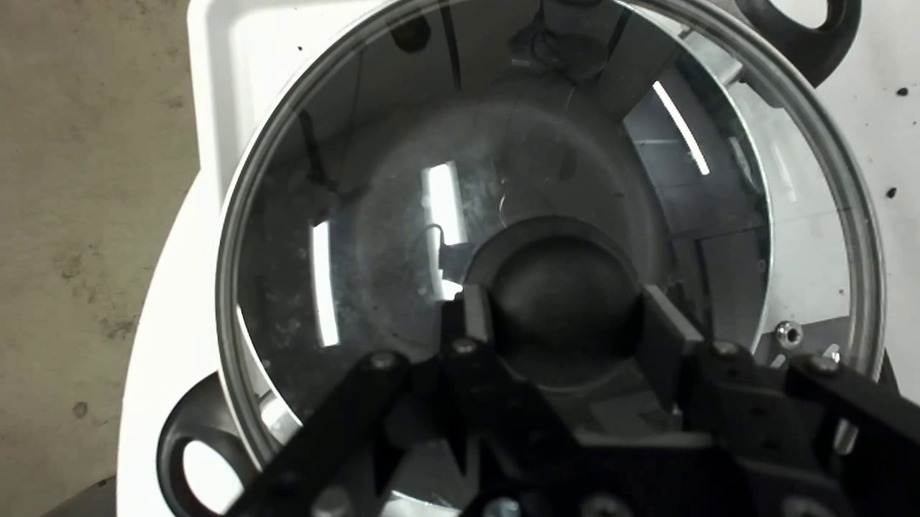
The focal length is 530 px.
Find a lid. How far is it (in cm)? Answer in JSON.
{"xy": [612, 120], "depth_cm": 20.9}
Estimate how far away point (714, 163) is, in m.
0.204
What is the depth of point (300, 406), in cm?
20.6
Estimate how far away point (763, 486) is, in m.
0.076
